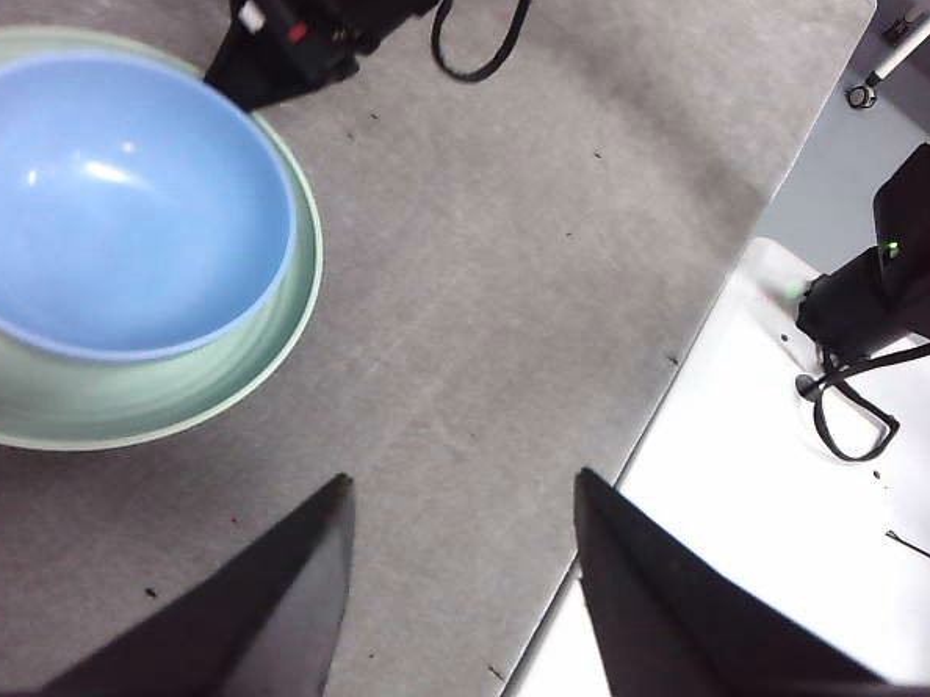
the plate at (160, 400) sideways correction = Left by 128 millimeters
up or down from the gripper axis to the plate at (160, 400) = Down
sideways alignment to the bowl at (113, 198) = Left by 160 millimeters
